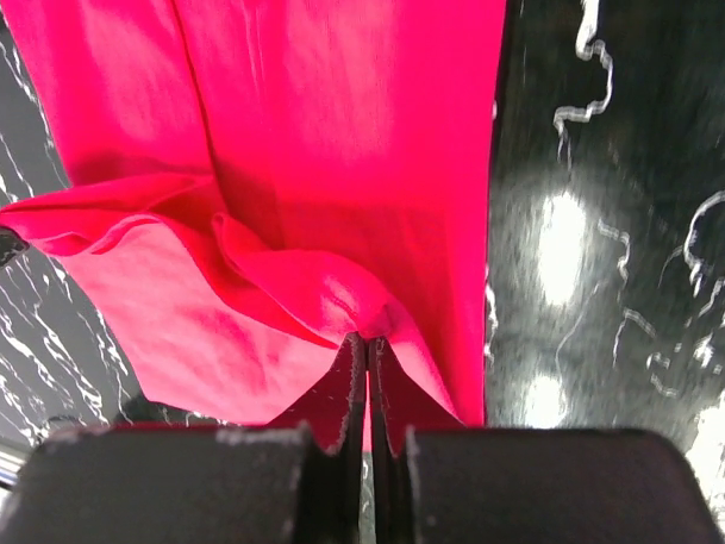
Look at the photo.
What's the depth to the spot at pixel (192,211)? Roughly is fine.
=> approximately 22cm
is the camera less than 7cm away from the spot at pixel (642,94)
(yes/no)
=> no
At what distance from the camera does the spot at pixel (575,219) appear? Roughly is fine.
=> approximately 18cm
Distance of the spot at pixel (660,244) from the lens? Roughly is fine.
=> approximately 17cm
